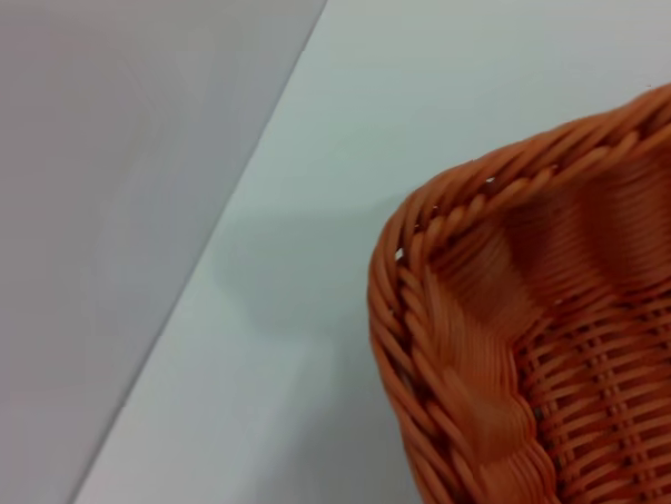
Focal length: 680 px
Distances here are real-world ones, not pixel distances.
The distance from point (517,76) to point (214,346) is 0.174 m.
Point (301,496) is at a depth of 0.276 m.
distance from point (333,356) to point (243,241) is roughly 0.067 m
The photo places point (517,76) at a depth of 0.284 m.
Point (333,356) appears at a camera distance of 0.285 m.
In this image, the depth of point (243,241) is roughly 0.307 m.
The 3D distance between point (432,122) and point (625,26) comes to 0.085 m.
